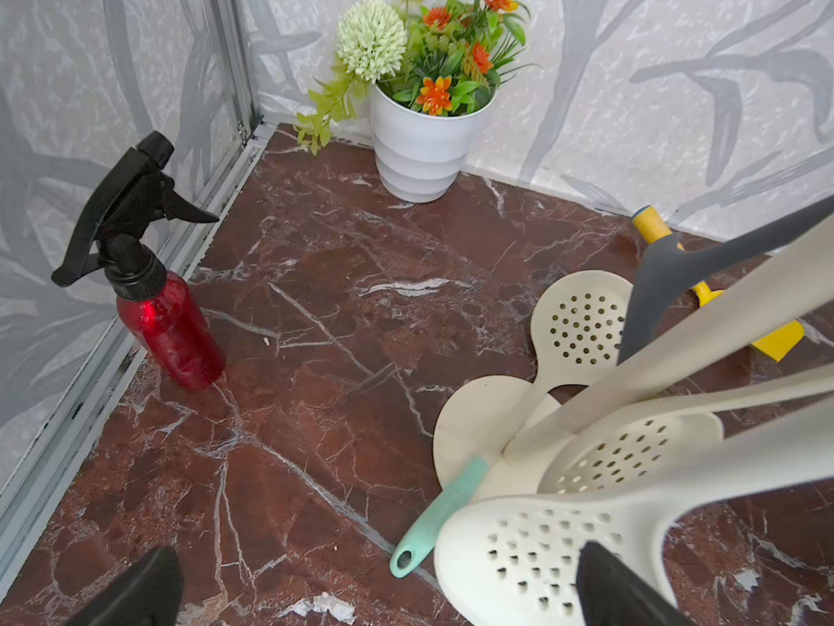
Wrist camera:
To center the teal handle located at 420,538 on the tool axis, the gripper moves 3.0 centimeters right and 17.1 centimeters down.
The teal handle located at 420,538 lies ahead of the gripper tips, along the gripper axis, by 14.1 centimeters.
